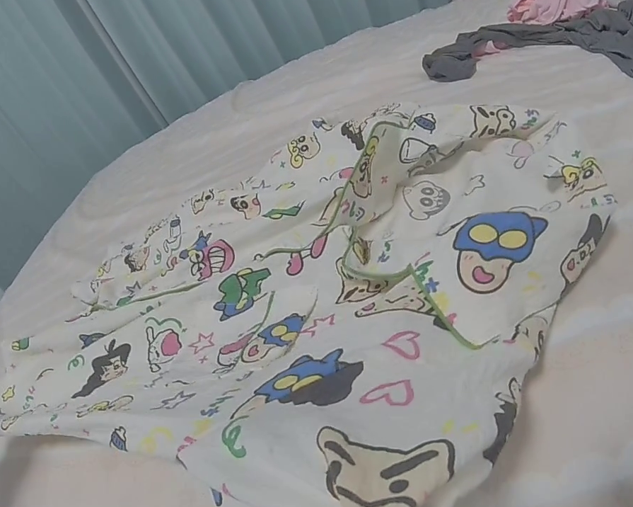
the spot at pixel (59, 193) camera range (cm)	173.5
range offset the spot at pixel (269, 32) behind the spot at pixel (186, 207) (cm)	94.1
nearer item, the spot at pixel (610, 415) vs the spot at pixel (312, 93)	spot at pixel (610, 415)
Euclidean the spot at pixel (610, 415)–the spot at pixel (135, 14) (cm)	181.5
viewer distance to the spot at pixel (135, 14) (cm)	131.8
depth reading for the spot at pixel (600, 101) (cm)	31.3
